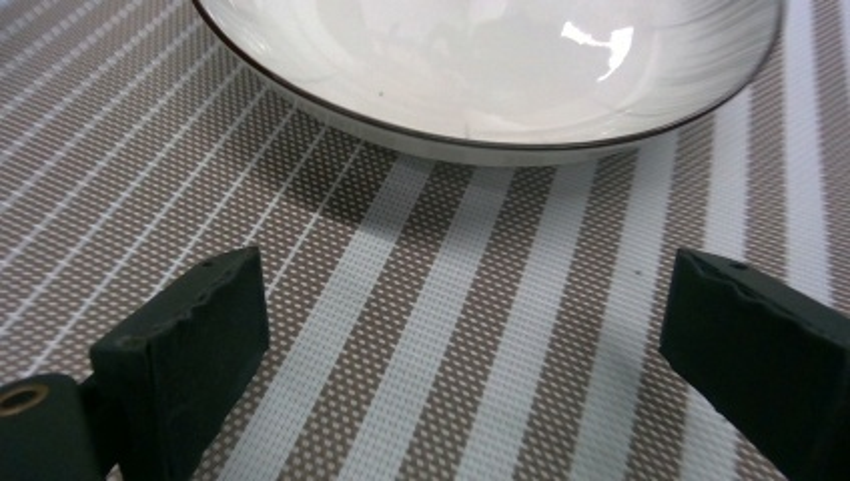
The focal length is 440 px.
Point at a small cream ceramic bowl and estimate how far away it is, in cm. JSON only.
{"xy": [486, 83], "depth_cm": 13.8}
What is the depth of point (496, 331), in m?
0.11
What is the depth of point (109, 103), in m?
0.13
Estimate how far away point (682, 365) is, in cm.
8.2
